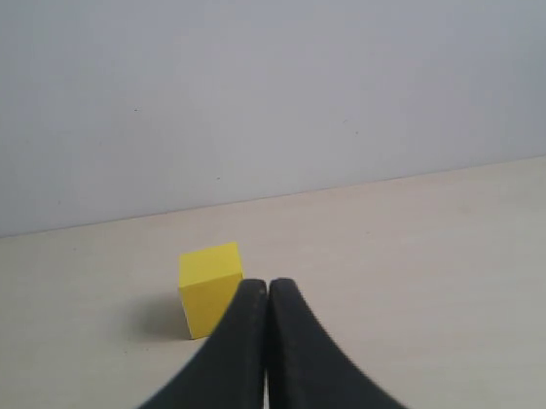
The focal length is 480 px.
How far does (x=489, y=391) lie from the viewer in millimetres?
329

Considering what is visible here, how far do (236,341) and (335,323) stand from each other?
34.1 cm

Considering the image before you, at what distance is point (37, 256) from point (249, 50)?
0.388 metres

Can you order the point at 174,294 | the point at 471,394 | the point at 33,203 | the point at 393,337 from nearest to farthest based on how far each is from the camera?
the point at 471,394 < the point at 393,337 < the point at 174,294 < the point at 33,203

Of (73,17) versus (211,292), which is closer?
(211,292)

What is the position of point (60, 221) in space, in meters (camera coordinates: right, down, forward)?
(-0.308, 0.025, 0.699)

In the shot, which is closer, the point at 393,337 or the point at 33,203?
the point at 393,337

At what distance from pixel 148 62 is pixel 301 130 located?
0.218 metres

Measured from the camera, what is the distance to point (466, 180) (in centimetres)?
62.7

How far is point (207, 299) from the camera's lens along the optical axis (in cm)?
41.5

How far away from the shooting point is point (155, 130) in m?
0.644

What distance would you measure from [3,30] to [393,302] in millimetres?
568

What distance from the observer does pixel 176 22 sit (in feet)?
1.931

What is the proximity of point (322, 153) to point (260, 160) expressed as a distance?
0.283ft

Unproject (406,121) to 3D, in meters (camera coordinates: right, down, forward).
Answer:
(0.178, -0.111, 0.640)

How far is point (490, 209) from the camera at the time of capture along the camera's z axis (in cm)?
54.8

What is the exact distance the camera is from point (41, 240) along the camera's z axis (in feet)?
2.234

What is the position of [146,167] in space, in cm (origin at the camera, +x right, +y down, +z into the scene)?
(-17.6, -5.2, 66.5)

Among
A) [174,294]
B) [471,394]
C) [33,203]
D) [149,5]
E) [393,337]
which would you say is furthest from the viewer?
[33,203]

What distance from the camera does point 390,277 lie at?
0.461m

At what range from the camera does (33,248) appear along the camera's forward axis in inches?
26.08

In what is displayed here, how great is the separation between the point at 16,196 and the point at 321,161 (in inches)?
17.19

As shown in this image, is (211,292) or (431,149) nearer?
(211,292)
